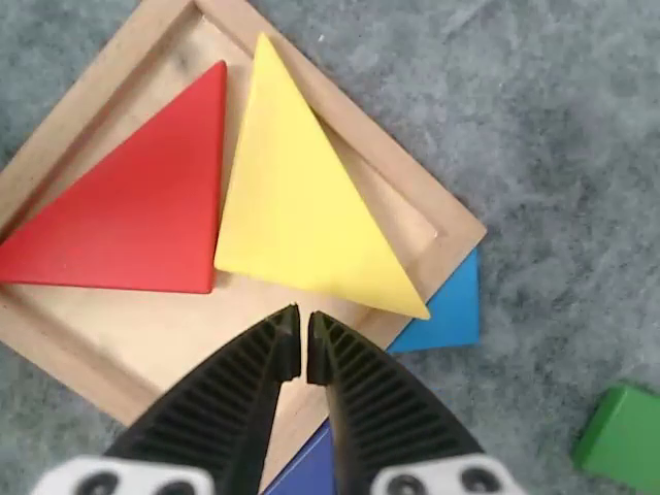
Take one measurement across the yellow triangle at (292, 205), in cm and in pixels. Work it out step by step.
Real size ≈ 4.7 cm
Edges: (215, 251), (348, 173)
Apparent size = √((348 − 215)² + (251 − 173)²) = 154 px
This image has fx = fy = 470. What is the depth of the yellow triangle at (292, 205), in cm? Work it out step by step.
Distance = focal length × real size / apparent size = 470 × 4.7 / 154 = 14.3 cm
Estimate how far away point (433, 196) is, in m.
0.148
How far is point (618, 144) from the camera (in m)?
0.163
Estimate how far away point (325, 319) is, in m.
0.122
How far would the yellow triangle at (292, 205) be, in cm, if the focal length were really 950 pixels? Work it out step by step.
Distance = focal length × real size / apparent size = 950 × 4.7 / 154 = 29.0 cm
